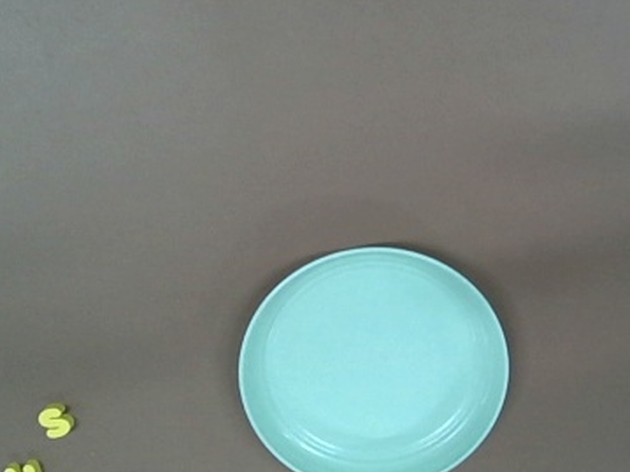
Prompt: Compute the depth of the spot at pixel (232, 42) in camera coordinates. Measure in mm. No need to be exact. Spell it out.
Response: four hundred sixty-six millimetres

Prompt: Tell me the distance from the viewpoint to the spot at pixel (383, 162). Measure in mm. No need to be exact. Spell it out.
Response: four hundred eighty millimetres

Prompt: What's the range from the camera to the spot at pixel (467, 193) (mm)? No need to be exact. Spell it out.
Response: four hundred eighty-one millimetres

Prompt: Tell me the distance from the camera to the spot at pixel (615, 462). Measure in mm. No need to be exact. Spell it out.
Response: five hundred thirty millimetres

